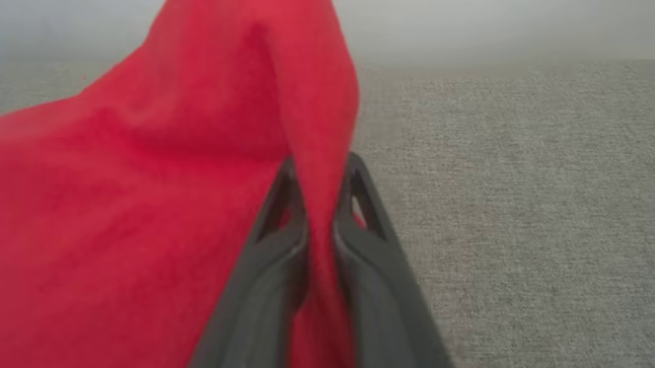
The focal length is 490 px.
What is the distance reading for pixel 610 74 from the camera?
285mm

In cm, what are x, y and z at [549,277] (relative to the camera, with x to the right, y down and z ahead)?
(8.7, 3.6, 19.3)

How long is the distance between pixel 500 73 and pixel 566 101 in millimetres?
38

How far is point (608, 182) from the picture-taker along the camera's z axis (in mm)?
226

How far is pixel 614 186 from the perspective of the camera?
0.23 m

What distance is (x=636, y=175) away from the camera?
233 mm

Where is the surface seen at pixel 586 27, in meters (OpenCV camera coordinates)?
(0.228, -0.137, 0.404)

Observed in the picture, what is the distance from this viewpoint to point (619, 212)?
0.710 ft

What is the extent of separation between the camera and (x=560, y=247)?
0.20m

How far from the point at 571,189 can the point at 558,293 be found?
54 mm

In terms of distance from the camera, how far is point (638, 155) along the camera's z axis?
24.1 centimetres

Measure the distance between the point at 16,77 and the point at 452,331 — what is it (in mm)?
236

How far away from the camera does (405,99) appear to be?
9.66 inches

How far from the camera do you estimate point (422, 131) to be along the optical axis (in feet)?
0.76

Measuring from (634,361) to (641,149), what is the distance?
0.382 ft

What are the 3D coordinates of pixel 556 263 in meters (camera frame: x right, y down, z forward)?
(0.092, 0.032, 0.197)
